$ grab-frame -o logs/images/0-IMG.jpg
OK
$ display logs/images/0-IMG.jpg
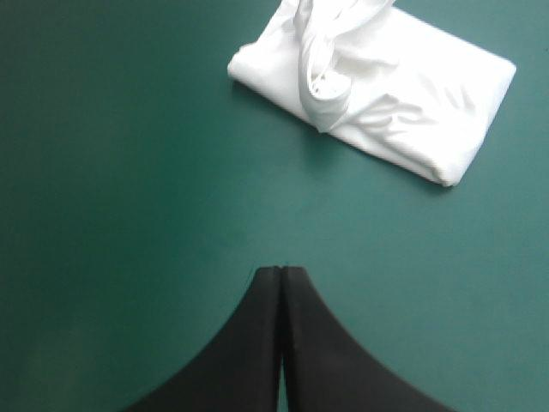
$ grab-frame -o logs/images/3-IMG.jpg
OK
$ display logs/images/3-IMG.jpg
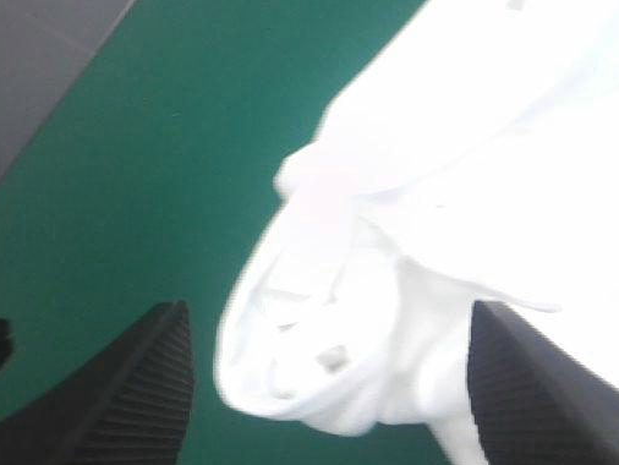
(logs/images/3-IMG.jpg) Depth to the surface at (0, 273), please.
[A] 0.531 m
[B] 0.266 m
[A] 0.531 m
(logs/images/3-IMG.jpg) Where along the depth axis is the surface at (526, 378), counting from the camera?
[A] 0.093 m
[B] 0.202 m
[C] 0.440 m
[A] 0.093 m
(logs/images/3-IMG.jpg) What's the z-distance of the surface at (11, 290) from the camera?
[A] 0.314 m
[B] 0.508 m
[B] 0.508 m
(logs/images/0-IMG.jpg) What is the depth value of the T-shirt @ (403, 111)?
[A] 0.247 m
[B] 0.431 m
[B] 0.431 m
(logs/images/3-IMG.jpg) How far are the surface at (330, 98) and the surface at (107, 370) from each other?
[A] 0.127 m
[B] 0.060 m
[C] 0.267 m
[C] 0.267 m
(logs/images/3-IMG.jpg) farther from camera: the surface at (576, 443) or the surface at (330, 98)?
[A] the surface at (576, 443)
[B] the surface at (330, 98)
[B] the surface at (330, 98)
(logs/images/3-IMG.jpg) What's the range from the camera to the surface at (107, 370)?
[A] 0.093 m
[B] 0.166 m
[A] 0.093 m
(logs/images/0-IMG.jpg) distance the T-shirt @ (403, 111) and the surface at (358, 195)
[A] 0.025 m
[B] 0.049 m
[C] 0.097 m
[C] 0.097 m
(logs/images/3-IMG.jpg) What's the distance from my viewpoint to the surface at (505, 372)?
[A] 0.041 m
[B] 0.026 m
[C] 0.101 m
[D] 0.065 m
[C] 0.101 m
